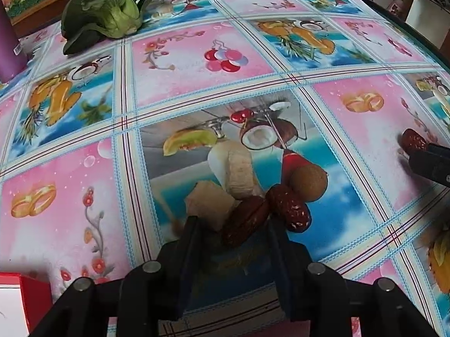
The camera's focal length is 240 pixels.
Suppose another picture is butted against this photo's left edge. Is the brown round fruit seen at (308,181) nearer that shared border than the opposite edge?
no
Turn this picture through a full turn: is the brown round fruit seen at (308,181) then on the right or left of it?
right
